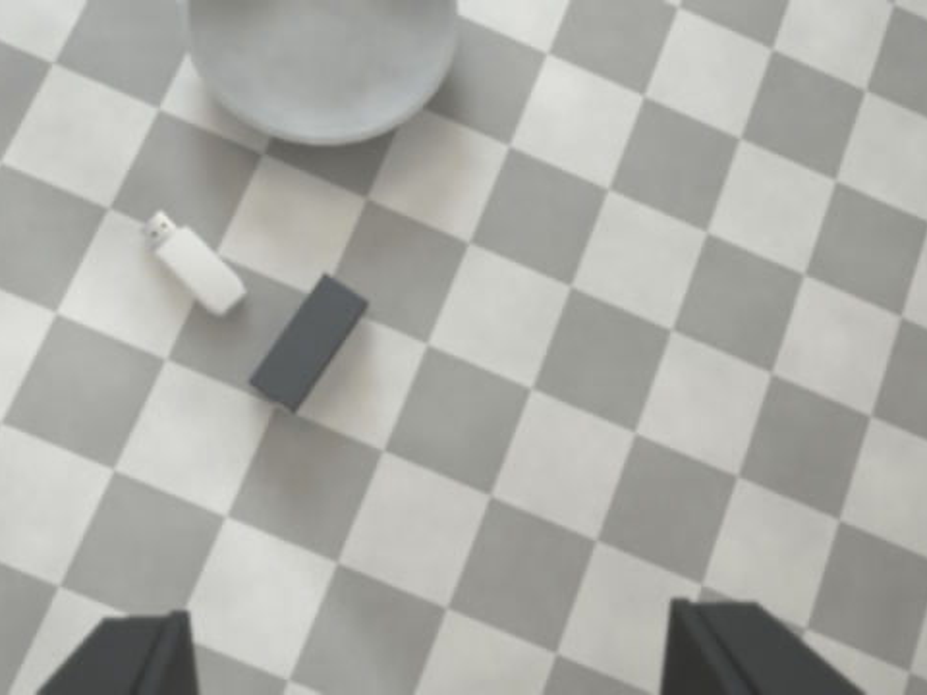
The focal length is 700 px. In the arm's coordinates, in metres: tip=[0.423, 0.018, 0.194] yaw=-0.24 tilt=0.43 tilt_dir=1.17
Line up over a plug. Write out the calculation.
Plug: pixel (194, 265)
Going straight down, the gripper lands at: (360, 499)
Error right in the image ≈ -0.067 m
Error up in the image ≈ 0.096 m
Image right, in the arm's axes = (cos(yaw), sin(yaw)) = (cos(-0.24), sin(-0.24)) = (0.971, -0.238)
Image up, in the arm's axes = (-sin(yaw), cos(yaw)) = (0.238, 0.971)
Move = error right · image right + error up · image up = -0.067 · (0.971, -0.238) + 0.096 · (0.238, 0.971) = (-0.042, 0.109) m
Goal = tip + move = (0.423, 0.018) + (-0.042, 0.109) = (0.381, 0.127) m
Length of the move = √((-0.042)² + 0.109²) = 0.117 m
Already lined up (within 0.02 m)? 0.117 ≥ 0.02, so no
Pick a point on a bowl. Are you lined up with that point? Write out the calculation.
Bowl: pixel (321, 62)
Going straight down, the gripper lands at: (360, 499)
Error right in the image ≈ -0.015 m
Error up in the image ≈ 0.187 m
Image right, in the arm's axes = (cos(yaw), sin(yaw)) = (cos(-0.24), sin(-0.24)) = (0.971, -0.238)
Image up, in the arm's axes = (-sin(yaw), cos(yaw)) = (0.238, 0.971)
Move = error right · image right + error up · image up = -0.015 · (0.971, -0.238) + 0.187 · (0.238, 0.971) = (0.030, 0.185) m
Goal = tip + move = (0.423, 0.018) + (0.030, 0.185) = (0.453, 0.203) m
Length of the move = √(0.030² + 0.185²) = 0.187 m
Lined up (within 0.02 m)? 0.187 ≥ 0.02, so no
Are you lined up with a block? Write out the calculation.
Block: pixel (309, 342)
Going straight down, the gripper lands at: (360, 499)
Error right in the image ≈ -0.019 m
Error up in the image ≈ 0.062 m
Image right, in the arm's axes = (cos(yaw), sin(yaw)) = (cos(-0.24), sin(-0.24)) = (0.971, -0.238)
Image up, in the arm's axes = (-sin(yaw), cos(yaw)) = (0.238, 0.971)
Move = error right · image right + error up · image up = -0.019 · (0.971, -0.238) + 0.062 · (0.238, 0.971) = (-0.004, 0.065) m
Goal = tip + move = (0.423, 0.018) + (-0.004, 0.065) = (0.419, 0.083) m
Length of the move = √((-0.004)² + 0.065²) = 0.065 m
Lined up (within 0.02 m)? 0.065 ≥ 0.02, so no
